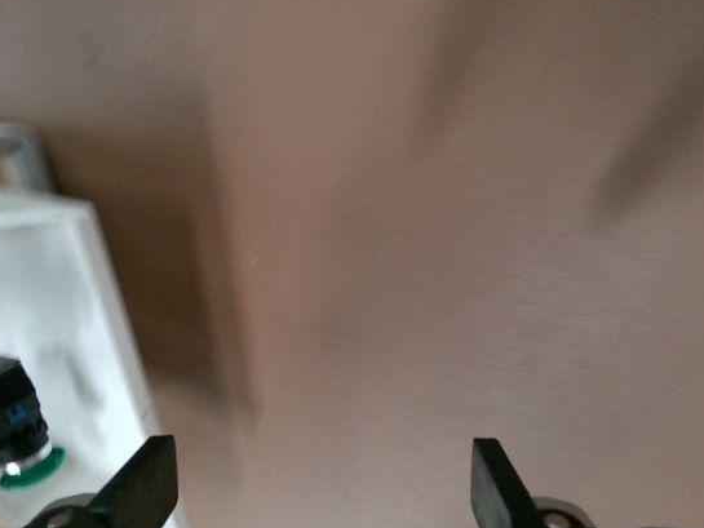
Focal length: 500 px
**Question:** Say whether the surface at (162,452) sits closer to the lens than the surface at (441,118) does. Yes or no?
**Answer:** yes

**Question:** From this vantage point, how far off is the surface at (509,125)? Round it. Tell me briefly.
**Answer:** 21 centimeters, roughly.

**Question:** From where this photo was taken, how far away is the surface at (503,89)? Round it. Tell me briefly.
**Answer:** 20 centimeters.

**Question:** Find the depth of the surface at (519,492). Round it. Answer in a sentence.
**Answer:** It's 12 centimeters away.

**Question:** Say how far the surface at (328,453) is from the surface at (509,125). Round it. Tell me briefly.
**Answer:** Best guess: 26 centimeters.

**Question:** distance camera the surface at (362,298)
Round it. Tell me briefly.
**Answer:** Estimated at 28 centimeters.

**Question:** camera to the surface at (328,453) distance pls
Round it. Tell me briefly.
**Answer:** About 35 centimeters from the camera.

